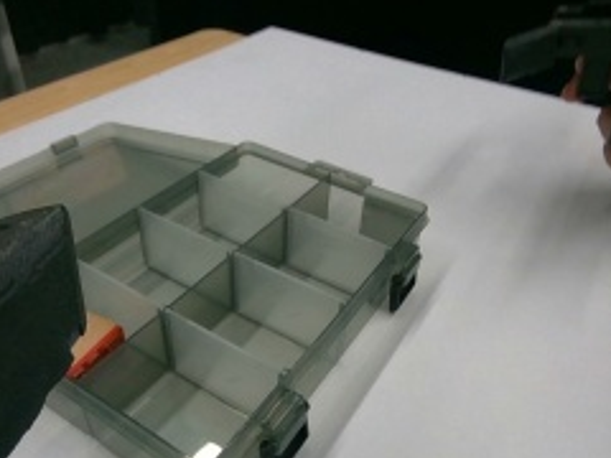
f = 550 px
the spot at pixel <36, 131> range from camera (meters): 0.454
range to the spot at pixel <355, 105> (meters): 0.534
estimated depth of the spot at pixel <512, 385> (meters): 0.264
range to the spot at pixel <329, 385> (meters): 0.259
